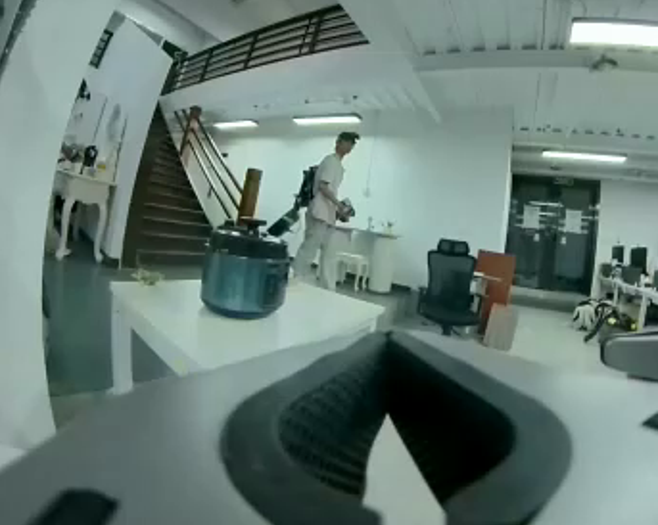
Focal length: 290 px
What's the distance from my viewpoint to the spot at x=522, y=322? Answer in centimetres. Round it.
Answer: 369 centimetres
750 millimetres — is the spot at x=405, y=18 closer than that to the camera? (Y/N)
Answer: N
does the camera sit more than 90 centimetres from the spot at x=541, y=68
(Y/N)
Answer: Y
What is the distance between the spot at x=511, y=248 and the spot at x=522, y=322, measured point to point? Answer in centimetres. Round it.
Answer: 206 centimetres
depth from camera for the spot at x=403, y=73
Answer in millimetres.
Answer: 2390 millimetres
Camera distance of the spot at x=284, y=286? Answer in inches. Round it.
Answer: 36 inches
